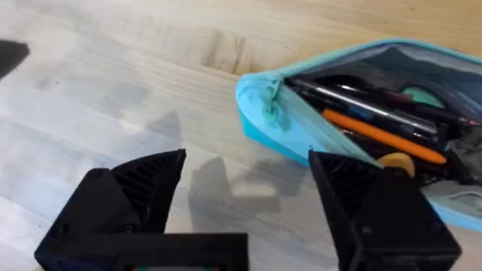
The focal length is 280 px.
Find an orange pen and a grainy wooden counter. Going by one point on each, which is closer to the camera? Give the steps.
Orange pen: pixel (384, 135), depth ≈ 24.0 cm
Grainy wooden counter: pixel (113, 83), depth ≈ 33.7 cm
Comparison: 24.0 < 33.7
Closer: orange pen
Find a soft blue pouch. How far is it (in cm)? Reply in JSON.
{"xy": [301, 135], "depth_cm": 23.9}
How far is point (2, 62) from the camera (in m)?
0.369
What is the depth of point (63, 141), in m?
0.336
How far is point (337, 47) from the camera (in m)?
0.301
